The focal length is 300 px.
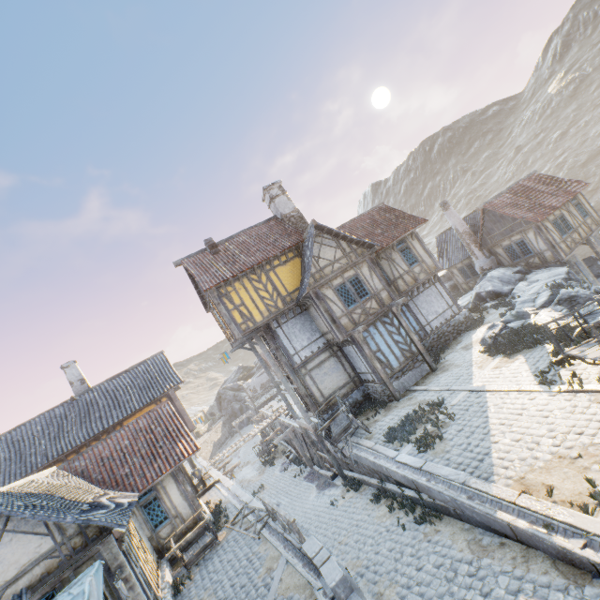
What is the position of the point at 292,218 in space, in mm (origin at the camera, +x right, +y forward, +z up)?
(-527, 19844, 5364)

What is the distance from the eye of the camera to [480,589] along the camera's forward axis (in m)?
5.82

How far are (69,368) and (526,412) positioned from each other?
25346 millimetres

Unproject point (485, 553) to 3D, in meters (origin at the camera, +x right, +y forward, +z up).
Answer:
(3.96, 6.42, -5.43)

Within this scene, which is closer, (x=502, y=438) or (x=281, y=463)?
(x=502, y=438)

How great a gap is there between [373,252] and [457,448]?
34.1 feet

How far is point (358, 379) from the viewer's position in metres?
17.4

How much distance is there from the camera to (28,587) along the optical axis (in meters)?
8.36

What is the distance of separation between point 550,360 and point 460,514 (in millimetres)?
5845

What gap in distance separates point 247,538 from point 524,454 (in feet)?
33.1

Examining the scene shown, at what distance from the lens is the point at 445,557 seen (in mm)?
7051

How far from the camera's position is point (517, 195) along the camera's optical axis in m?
22.6

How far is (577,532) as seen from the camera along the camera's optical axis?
16.8 feet

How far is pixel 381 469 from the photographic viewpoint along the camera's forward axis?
35.1ft

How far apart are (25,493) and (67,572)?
3030mm

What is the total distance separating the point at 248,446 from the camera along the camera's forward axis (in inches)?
1523

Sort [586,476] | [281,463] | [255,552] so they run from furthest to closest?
[281,463]
[255,552]
[586,476]

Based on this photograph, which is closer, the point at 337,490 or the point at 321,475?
the point at 337,490

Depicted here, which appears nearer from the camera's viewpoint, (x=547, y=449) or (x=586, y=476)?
(x=586, y=476)

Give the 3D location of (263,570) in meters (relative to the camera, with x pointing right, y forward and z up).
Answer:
(-1.10, 9.16, -8.26)

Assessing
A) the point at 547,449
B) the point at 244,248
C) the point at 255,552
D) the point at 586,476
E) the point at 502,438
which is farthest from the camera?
the point at 244,248

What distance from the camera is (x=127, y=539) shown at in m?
10.5

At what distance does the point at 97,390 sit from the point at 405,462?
20.2 meters
